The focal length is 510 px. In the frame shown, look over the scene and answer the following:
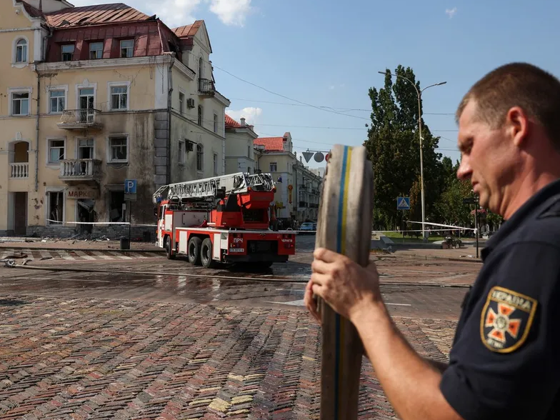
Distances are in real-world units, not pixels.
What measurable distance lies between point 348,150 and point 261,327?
6.19 meters

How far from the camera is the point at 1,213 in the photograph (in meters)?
34.7

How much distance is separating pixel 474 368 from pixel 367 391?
377 cm

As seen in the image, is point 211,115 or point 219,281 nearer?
point 219,281

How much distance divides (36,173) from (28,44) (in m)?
8.66

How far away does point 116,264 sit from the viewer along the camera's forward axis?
18.5m

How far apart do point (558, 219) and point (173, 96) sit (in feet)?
111

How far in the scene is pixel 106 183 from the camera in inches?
1298

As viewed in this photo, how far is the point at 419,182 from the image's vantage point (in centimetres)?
3893

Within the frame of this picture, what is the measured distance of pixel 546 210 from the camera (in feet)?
3.89

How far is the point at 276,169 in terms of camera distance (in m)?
71.8

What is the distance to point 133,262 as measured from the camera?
774 inches

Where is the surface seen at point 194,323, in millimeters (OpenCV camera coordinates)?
(-1272, 1686, 7639)

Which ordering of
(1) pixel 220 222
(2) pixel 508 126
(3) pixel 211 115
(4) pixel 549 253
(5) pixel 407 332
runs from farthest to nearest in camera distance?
(3) pixel 211 115 → (1) pixel 220 222 → (5) pixel 407 332 → (2) pixel 508 126 → (4) pixel 549 253

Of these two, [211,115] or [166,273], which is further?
[211,115]

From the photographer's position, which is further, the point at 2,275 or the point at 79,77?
the point at 79,77

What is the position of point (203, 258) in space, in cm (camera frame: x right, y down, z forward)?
(-268, 171, 1788)

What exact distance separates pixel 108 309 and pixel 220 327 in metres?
2.46

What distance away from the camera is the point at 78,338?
6.53 metres

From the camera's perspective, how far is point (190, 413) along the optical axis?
4.07 metres

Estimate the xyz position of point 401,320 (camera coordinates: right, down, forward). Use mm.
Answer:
(1900, 1721, 7999)

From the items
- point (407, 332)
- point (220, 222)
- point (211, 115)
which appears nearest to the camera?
point (407, 332)

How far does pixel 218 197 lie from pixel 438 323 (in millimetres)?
11078
